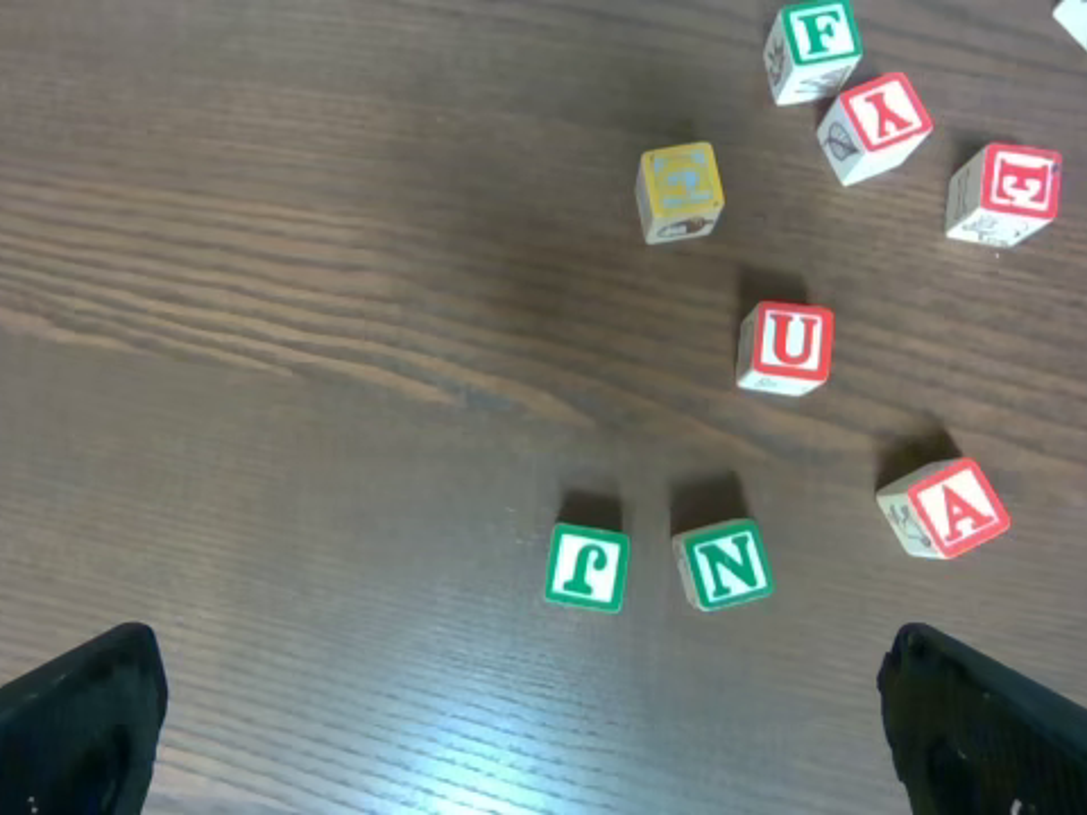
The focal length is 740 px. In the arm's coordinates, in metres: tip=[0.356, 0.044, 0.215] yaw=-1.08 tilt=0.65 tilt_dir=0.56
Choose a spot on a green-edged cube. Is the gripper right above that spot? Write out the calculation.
Green-edged cube: at (587, 551)
Spot straight below the gripper: (537, 589)
Error right in the picture ≈ 0.020 m
Error up in the picture ≈ 0.016 m
Picture right, in the arm's axes = (cos(yaw), sin(yaw)) = (cos(-1.08), sin(-1.08)) = (0.471, -0.882)
Picture up, in the arm's axes = (-sin(yaw), cos(yaw)) = (0.882, 0.471)
Move = error right × picture right + error up × picture up = 0.020 × (0.471, -0.882) + 0.016 × (0.882, 0.471) = (0.024, -0.010) m
Goal = tip + move = (0.356, 0.044) + (0.024, -0.010) = (0.380, 0.034) m
Distance to move = √(0.024² + (-0.010)²) = 0.026 m
Lined up (within 0.02 m)? 0.026 ≥ 0.02, so no
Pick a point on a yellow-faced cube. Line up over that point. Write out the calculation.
Yellow-faced cube: at (678, 182)
Spot straight below the gripper: (537, 589)
Error right in the picture ≈ 0.058 m
Error up in the picture ≈ 0.168 m
Picture right, in the arm's axes = (cos(yaw), sin(yaw)) = (cos(-1.08), sin(-1.08)) = (0.471, -0.882)
Picture up, in the arm's axes = (-sin(yaw), cos(yaw)) = (0.882, 0.471)
Move = error right × picture right + error up × picture up = 0.058 × (0.471, -0.882) + 0.168 × (0.882, 0.471) = (0.175, 0.028) m
Goal = tip + move = (0.356, 0.044) + (0.175, 0.028) = (0.531, 0.072) m
Distance to move = √(0.175² + 0.028²) = 0.177 m
Lined up before moving (within 0.02 m)? 0.177 ≥ 0.02, so no
